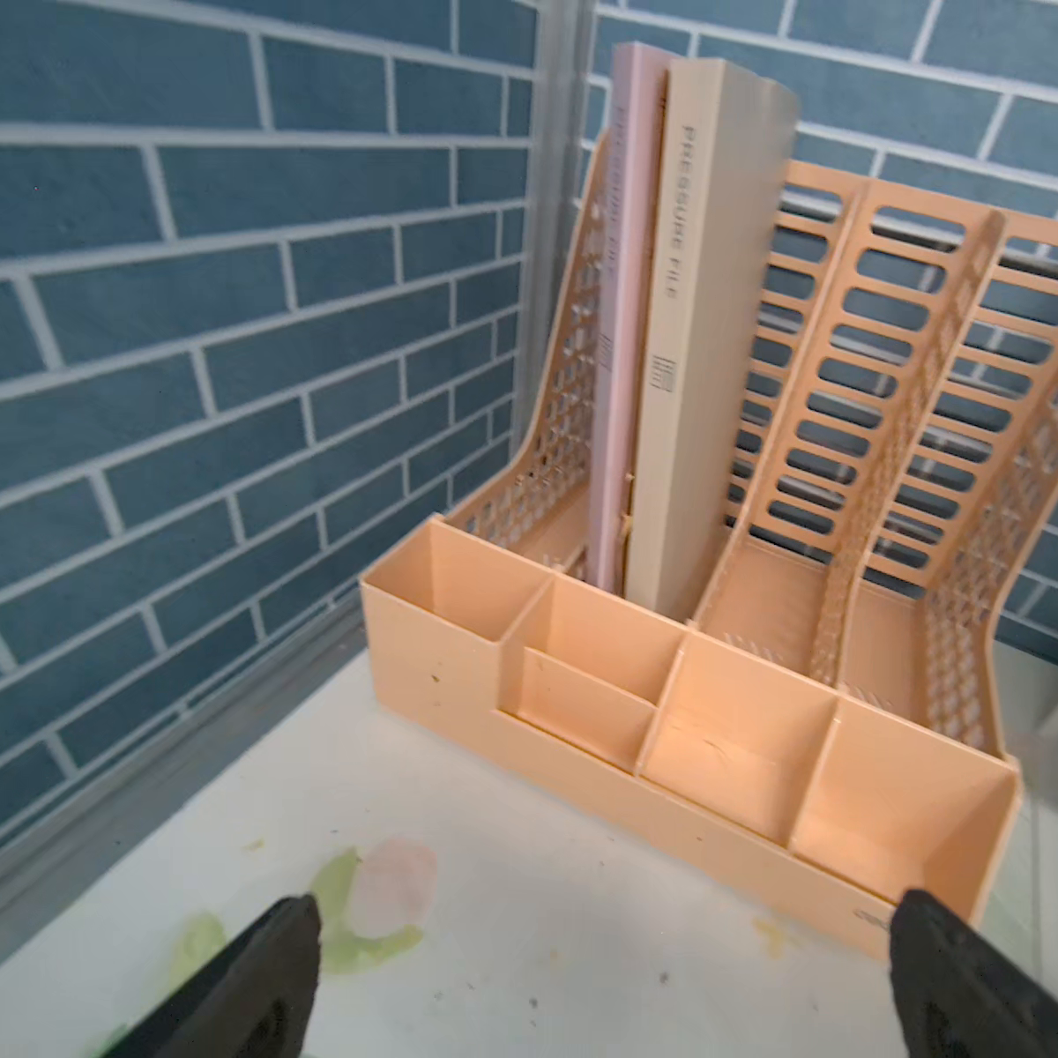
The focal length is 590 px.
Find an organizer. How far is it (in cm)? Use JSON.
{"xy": [782, 733], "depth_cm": 31.4}
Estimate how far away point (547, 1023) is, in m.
0.253
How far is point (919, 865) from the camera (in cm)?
31.4
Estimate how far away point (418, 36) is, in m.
0.363
